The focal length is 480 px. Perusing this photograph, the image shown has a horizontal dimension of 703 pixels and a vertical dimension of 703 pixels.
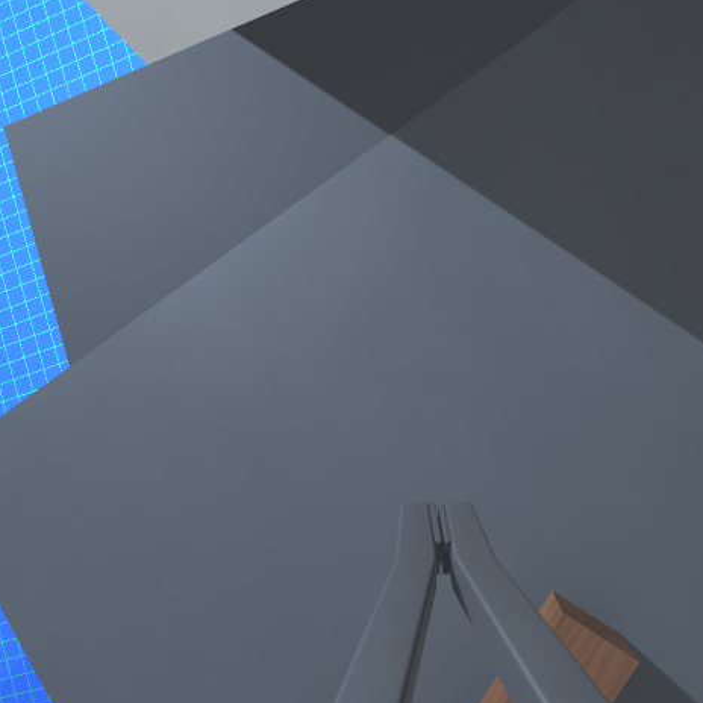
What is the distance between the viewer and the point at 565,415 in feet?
0.651

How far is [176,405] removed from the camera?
23.1 cm

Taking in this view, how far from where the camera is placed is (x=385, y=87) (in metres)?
0.218

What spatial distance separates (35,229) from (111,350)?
0.074 metres

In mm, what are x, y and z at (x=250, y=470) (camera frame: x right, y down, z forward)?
(-46, 55, 223)

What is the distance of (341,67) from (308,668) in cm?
27.2

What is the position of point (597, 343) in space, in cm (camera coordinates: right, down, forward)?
(10.3, -0.3, 19.7)

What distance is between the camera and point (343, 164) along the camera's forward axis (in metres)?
0.221

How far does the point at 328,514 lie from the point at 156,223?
0.522 feet

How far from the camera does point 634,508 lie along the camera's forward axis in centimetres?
19.2

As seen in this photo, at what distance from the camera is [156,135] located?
0.239 metres

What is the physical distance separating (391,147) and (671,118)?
11.6 centimetres

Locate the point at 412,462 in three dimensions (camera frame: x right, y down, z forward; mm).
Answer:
(27, 49, 210)

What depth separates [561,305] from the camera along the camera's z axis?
0.656 ft

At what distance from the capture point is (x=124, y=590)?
233mm

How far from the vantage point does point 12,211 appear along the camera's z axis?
131.2 centimetres

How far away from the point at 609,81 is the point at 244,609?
0.922ft
